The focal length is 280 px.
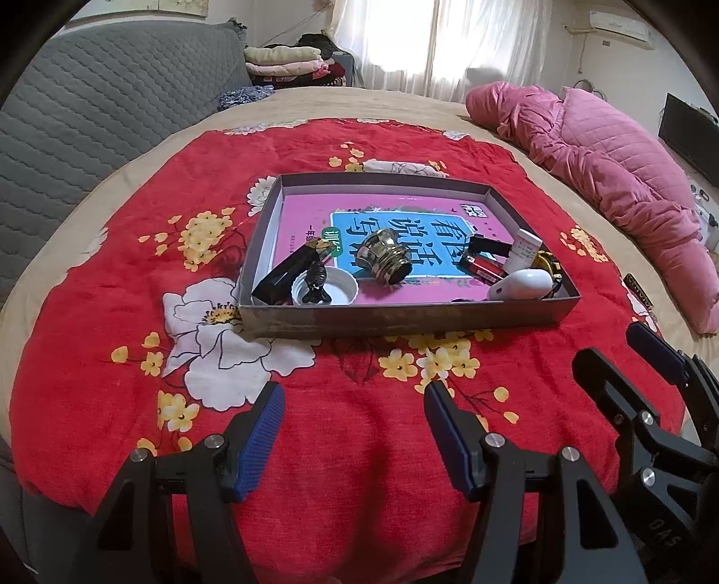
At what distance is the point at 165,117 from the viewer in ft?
1.960

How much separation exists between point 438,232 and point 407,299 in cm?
11.5

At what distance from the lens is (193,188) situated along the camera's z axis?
34.0 cm

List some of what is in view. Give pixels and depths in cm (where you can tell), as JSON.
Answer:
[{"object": "brass fitting", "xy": [382, 261], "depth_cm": 20.9}, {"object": "shallow grey box", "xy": [404, 316], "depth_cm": 19.3}, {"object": "white cap", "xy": [343, 288], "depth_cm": 22.1}, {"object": "white egg-shaped case", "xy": [523, 284], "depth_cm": 17.9}, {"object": "red flowered blanket", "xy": [113, 292]}, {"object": "white bottle", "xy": [521, 249], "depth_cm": 22.4}]

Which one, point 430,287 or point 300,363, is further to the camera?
point 430,287

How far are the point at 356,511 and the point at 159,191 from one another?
0.493 meters

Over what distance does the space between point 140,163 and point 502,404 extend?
33.71 inches

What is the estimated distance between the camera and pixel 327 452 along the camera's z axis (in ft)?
0.494

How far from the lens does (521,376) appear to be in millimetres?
194

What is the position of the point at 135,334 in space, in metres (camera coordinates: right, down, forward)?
(-0.190, 0.017, 0.181)

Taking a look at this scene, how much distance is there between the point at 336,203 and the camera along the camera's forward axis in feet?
1.049

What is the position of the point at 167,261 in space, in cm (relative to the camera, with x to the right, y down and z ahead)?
(-20.8, -5.9, 24.8)

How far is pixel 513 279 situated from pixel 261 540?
0.244 meters

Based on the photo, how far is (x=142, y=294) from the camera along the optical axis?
20.7cm

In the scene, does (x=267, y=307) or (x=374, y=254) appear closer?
(x=267, y=307)

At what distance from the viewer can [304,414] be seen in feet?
0.543

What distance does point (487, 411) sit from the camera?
0.574ft

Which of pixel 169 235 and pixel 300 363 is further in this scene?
pixel 169 235
